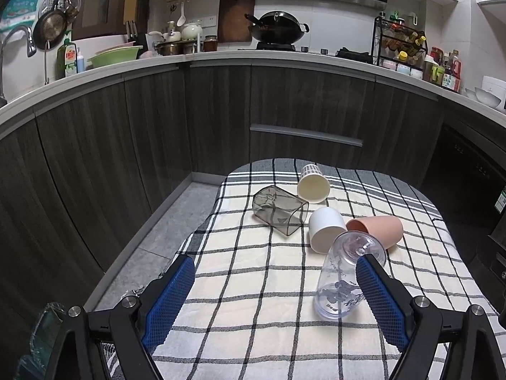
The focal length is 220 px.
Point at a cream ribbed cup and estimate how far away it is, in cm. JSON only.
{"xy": [312, 184], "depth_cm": 48.6}
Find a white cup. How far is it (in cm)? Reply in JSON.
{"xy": [326, 229], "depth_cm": 35.1}
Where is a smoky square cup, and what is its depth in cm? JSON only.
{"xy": [280, 209], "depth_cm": 39.4}
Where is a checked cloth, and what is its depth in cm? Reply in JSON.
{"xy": [264, 275], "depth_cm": 33.7}
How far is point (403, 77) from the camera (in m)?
0.796
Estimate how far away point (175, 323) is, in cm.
24.7
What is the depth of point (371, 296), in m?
0.088
